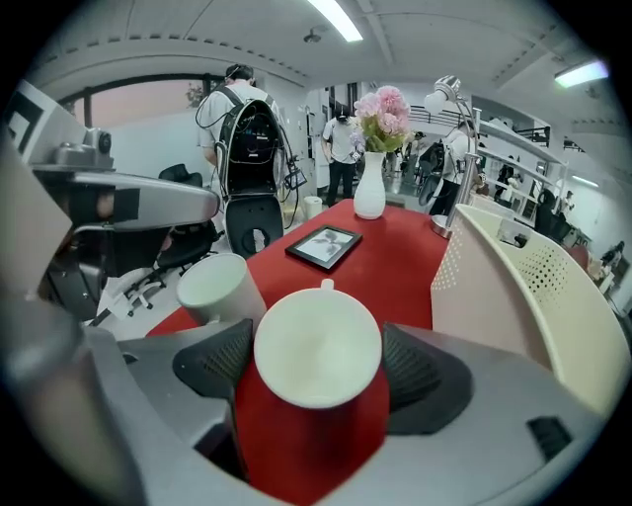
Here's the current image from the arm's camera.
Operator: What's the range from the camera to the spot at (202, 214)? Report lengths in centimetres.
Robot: around 9.3 cm
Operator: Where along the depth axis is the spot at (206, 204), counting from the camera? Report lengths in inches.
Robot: around 3.6 in
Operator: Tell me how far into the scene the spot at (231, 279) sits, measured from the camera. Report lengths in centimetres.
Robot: around 13.2 cm
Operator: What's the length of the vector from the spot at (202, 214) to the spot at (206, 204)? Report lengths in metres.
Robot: around 0.009 m
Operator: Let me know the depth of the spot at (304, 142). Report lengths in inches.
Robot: around 95.8 in
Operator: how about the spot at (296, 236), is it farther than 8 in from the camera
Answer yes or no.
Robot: yes
